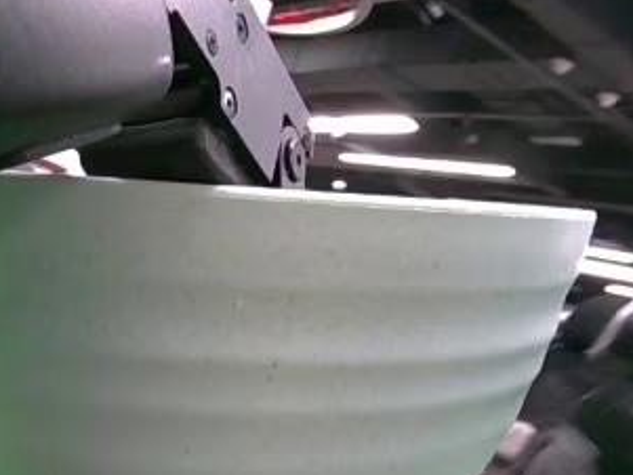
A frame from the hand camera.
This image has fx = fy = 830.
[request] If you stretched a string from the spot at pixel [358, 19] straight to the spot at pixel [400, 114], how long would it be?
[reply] 96 cm
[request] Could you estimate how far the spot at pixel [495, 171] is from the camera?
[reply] 659 cm
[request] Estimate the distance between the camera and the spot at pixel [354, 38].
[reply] 599 cm
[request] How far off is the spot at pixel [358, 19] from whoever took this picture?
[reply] 577 cm
